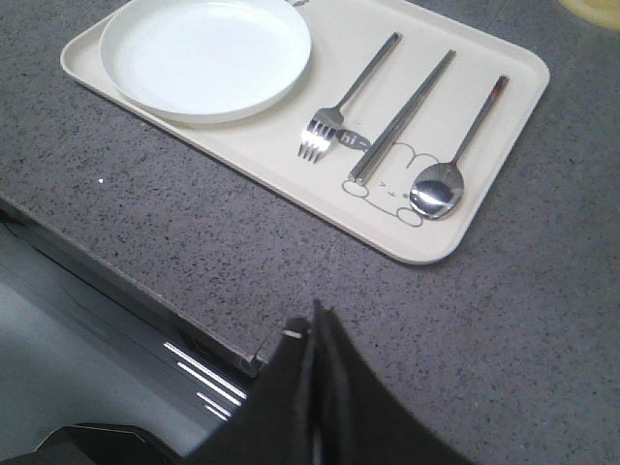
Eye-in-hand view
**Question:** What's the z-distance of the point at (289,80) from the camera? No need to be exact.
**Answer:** 0.41 m

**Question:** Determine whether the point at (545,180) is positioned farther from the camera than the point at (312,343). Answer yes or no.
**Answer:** yes

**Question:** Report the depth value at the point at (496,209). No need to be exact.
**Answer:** 0.37 m

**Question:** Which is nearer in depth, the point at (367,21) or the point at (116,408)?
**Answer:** the point at (367,21)

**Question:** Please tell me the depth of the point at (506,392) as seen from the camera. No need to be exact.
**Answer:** 0.29 m

